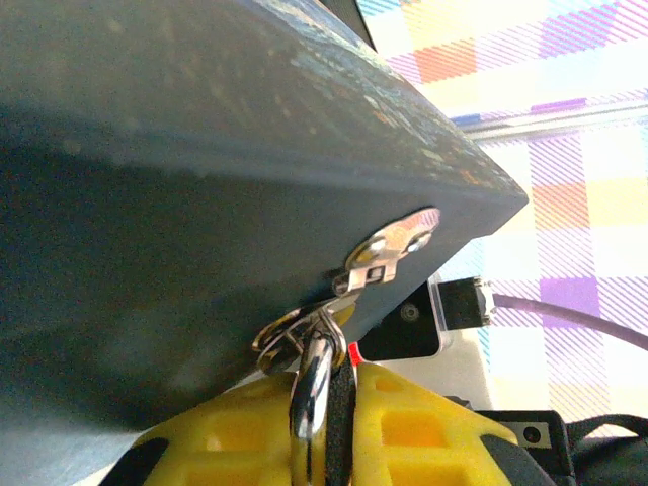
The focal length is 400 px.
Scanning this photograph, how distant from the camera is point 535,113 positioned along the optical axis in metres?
0.752

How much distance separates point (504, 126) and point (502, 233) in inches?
8.37

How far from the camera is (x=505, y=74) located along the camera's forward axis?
646 mm

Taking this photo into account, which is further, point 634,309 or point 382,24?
point 634,309

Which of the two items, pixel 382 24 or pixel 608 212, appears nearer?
pixel 382 24

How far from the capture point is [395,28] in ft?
1.832

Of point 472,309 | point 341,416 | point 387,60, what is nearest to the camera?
point 341,416

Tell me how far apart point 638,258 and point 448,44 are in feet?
1.569

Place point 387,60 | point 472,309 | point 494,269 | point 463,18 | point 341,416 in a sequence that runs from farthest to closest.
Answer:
point 494,269
point 387,60
point 463,18
point 472,309
point 341,416

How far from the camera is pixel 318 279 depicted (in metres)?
0.065

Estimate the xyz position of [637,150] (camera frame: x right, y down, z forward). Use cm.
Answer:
(56.9, -16.7, 70.1)

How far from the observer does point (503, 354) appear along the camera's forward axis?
704mm

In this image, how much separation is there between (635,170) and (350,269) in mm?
849

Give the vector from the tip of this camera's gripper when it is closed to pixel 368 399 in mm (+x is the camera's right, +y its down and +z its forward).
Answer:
(9, -6, -18)

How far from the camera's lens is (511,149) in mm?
788

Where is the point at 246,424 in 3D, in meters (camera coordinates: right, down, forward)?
(-0.013, 0.032, 0.069)

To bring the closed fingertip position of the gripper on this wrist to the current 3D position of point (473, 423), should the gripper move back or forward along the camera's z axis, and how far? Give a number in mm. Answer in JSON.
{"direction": "back", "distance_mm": 27}

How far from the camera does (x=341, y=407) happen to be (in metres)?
0.068

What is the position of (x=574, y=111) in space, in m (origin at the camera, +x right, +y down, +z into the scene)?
(0.475, -0.245, 0.728)

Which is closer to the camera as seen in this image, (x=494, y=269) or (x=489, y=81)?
(x=489, y=81)

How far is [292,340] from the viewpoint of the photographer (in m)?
0.070

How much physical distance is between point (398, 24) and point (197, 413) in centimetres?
60.1

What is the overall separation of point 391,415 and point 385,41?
613 mm

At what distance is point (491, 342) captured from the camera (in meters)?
0.717

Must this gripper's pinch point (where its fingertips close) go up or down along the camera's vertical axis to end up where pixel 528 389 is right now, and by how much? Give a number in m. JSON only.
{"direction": "down", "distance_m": 0.213}

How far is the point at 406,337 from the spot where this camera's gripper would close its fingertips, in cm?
10.2

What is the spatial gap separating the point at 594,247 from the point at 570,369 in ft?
0.706
